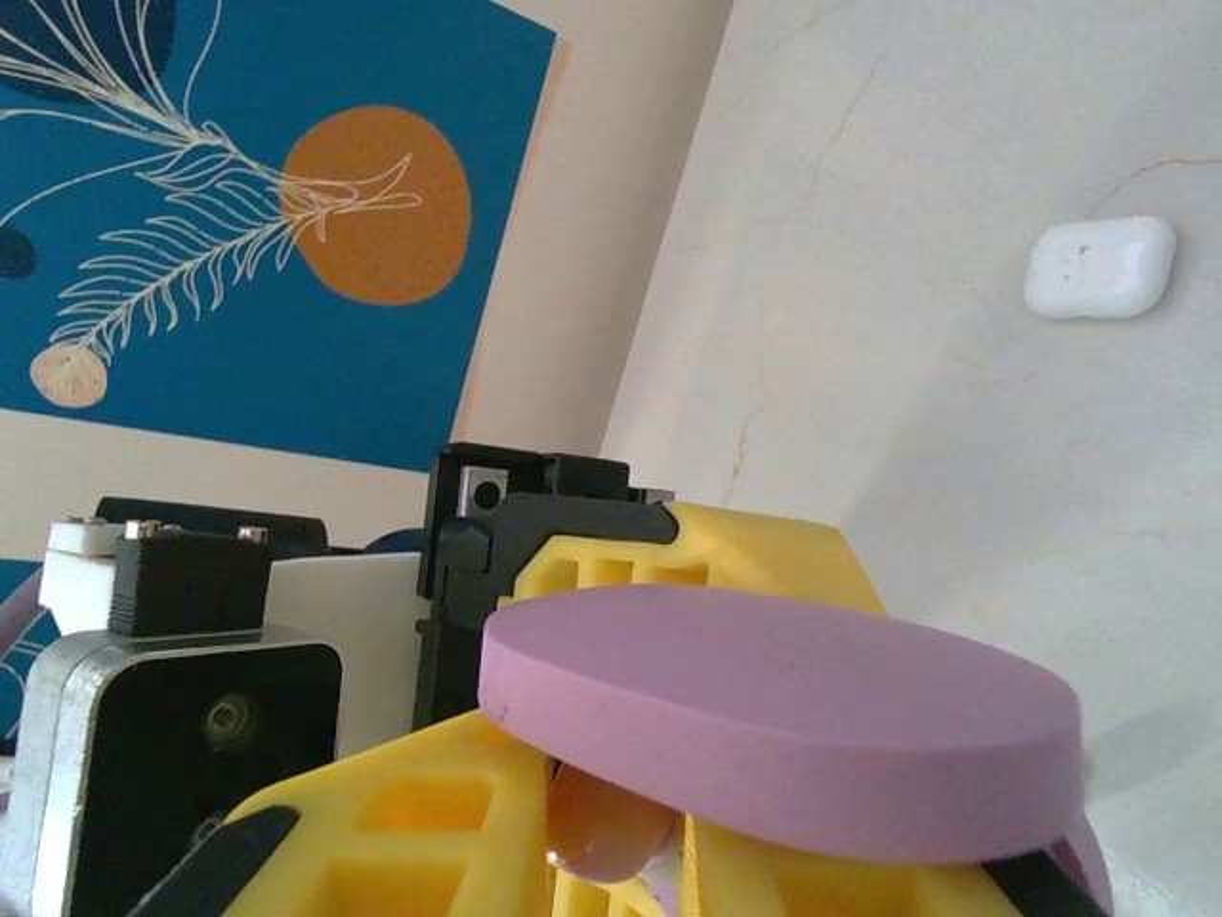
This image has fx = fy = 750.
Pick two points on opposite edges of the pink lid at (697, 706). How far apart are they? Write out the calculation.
True size: about 5.2 cm
Opposite edges: (482, 666), (1083, 778)
Size in the image = sqrt((1083 - 482)^2 + (778 - 666)^2) = 611 px
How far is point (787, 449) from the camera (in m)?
0.51
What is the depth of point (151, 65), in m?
0.54
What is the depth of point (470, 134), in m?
0.64
